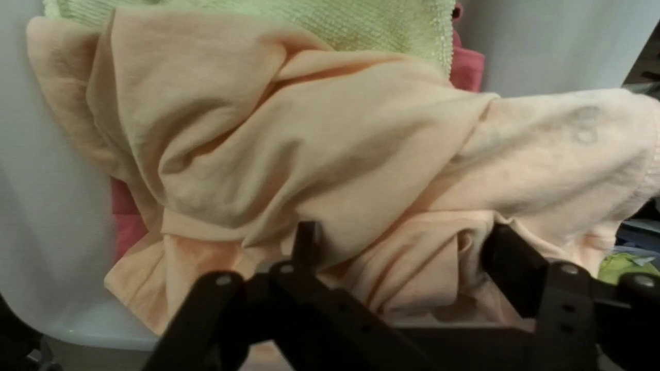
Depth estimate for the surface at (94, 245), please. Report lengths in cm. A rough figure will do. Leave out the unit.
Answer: 26
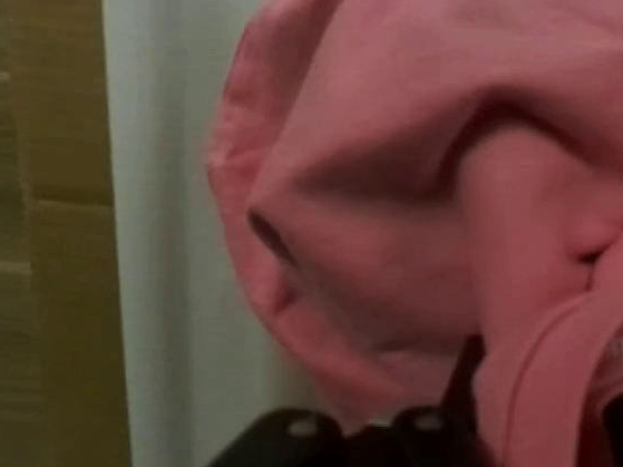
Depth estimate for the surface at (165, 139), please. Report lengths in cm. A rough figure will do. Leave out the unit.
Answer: 26
